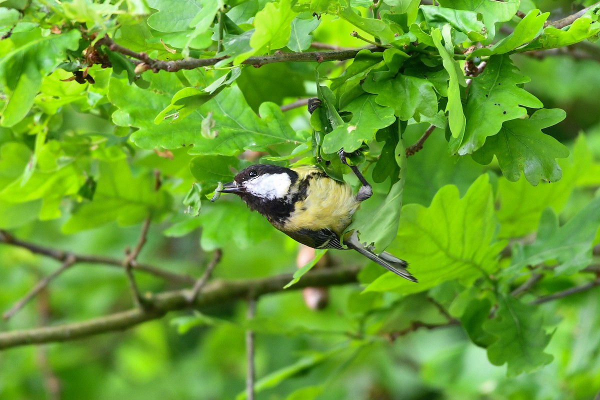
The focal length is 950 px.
**I want to know how far the brown twig located at (x=216, y=59) is from the camera. Round it. Tell me briefly.**
It's about 0.50 m away.

**What distance separates the green oak leaf located at (x=189, y=128) from the camera? Round it. Tell me briefly.**
Roughly 0.60 m.

**In terms of distance from the camera, does the surface at (x=448, y=38) exceed the great tit located at (x=309, y=207)?**
no

**need distance the green oak leaf located at (x=189, y=128) to the brown twig located at (x=216, y=59)
Round it. Tell me briefly.**
About 0.11 m.

**Figure out whether the surface at (x=113, y=176) or the surface at (x=495, y=279) is nearer the camera. Tell me briefly.**
Looks like the surface at (x=495, y=279).

